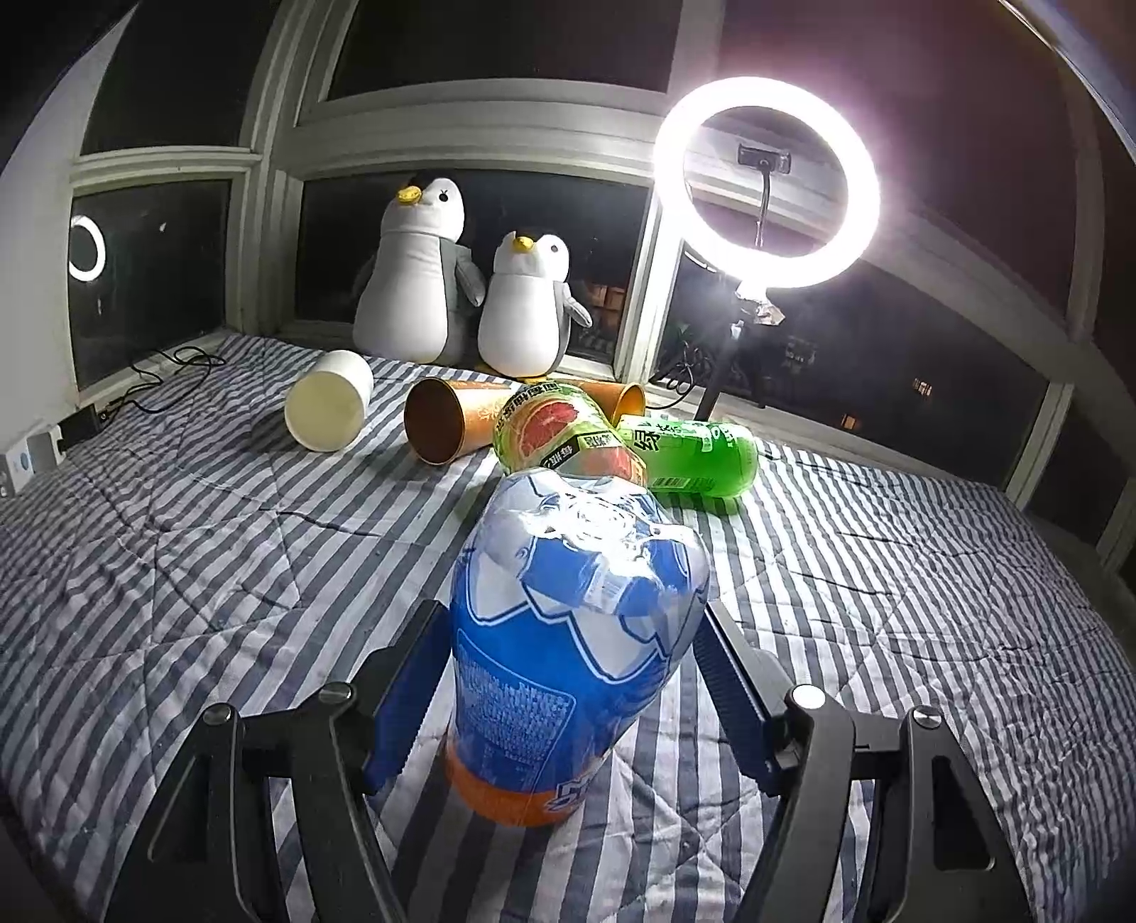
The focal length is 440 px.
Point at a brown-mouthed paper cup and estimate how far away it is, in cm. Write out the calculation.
Pixel: (447, 418)
Endpoints: (454, 459), (461, 381)
Size in the image = sqrt((461 - 454)^2 + (459 - 381)^2) = 78 px
True size ≈ 6.1 cm
Depth = focal length * true size / size in the image = 440 * 6.1 / 78 = 34.4 cm
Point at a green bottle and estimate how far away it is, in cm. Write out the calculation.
Pixel: (711, 459)
Endpoints: (683, 492), (689, 421)
Size in the image = sqrt((689 - 683)^2 + (492 - 421)^2) = 71 px
True size ≈ 6.0 cm
Depth = focal length * true size / size in the image = 440 * 6.0 / 71 = 37.2 cm
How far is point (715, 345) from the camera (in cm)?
53.5
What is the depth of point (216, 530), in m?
0.23
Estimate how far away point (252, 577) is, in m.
0.21
